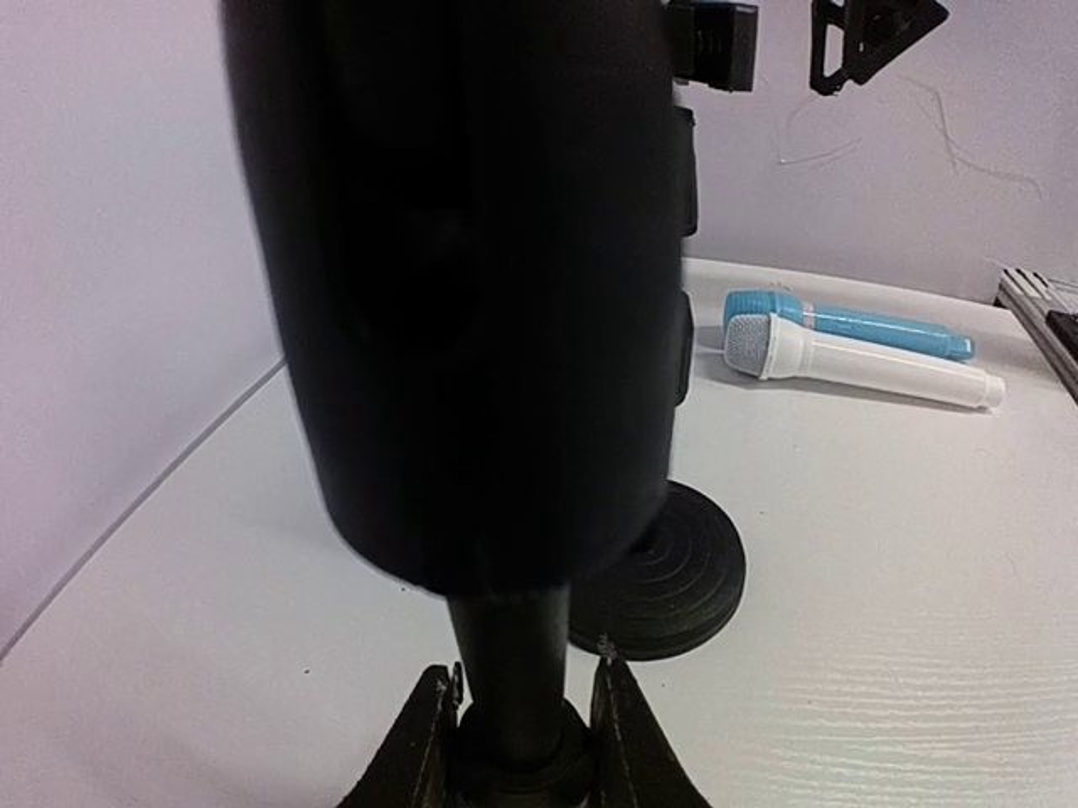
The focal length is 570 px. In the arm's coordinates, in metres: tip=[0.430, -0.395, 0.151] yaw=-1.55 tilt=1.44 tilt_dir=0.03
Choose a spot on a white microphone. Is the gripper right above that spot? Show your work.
White microphone: at (768, 345)
Spot straight below the gripper: below the image
Error right in the image ≈ 0.165 m
Error up in the image ≈ 0.288 m
Image right, in the arm's axes = (cos(yaw), sin(yaw)) = (cos(-1.55), sin(-1.55)) = (0.021, -1.000)
Image up, in the arm's axes = (-sin(yaw), cos(yaw)) = (1.000, 0.021)
Move = error right * image right + error up * image up = 0.165 * (0.021, -1.000) + 0.288 * (1.000, 0.021) = (0.291, -0.159) m
New position = tip + move = (0.430, -0.395) + (0.291, -0.159) = (0.721, -0.554) m
Length of the move = sqrt(0.291^2 + (-0.159)^2) = 0.332 m
Lined up (within 0.02 m)? 0.332 >= 0.02, so no
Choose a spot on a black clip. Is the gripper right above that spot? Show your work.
Black clip: at (881, 29)
Spot straight below the gripper: below the image
Error right in the image ≈ 0.232 m
Error up in the image ≈ 0.287 m
Image right, in the arm's axes = (cos(yaw), sin(yaw)) = (cos(-1.55), sin(-1.55)) = (0.021, -1.000)
Image up, in the arm's axes = (-sin(yaw), cos(yaw)) = (1.000, 0.021)
Move = error right * image right + error up * image up = 0.232 * (0.021, -1.000) + 0.287 * (1.000, 0.021) = (0.292, -0.226) m
New position = tip + move = (0.430, -0.395) + (0.292, -0.226) = (0.722, -0.621) m
Length of the move = sqrt(0.292^2 + (-0.226)^2) = 0.369 m
Lined up (within 0.02 m)? 0.369 >= 0.02, so no
